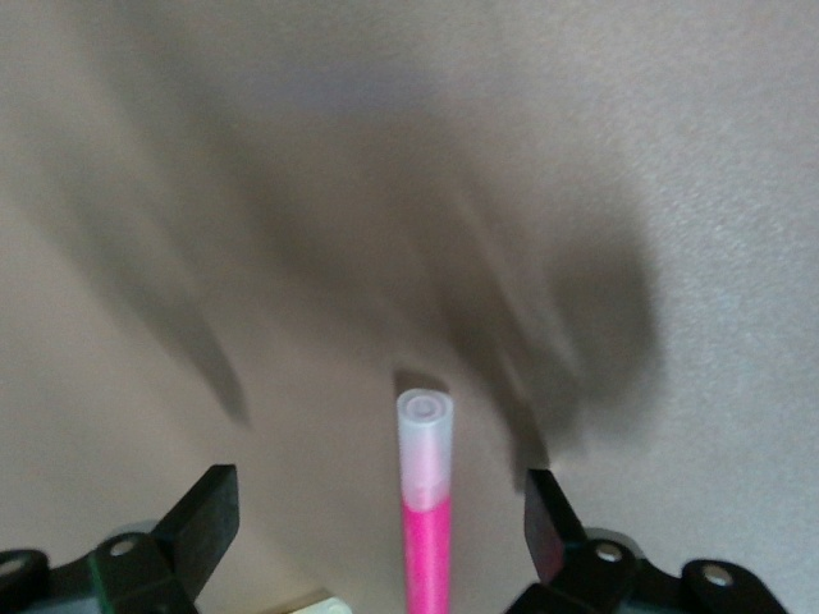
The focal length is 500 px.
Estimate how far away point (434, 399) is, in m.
0.139
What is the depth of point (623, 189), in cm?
10.0
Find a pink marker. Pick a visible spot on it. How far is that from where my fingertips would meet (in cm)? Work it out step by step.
Where the fingertips would meet: at (381, 499), depth ≈ 16.4 cm
Pink marker: at (425, 409), depth ≈ 13.7 cm
Forward = object depth - fingertip depth = 13.7 - 16.4 = -2.7 cm
Right of the fingertips ≈ 1.4 cm
Down from the fingertips ≈ -3.5 cm
Total distance = √(forward² + right² + down²) = √((-2.7)² + 1.4² + (-3.5)²) = 4.6 cm
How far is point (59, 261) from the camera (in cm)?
15.2
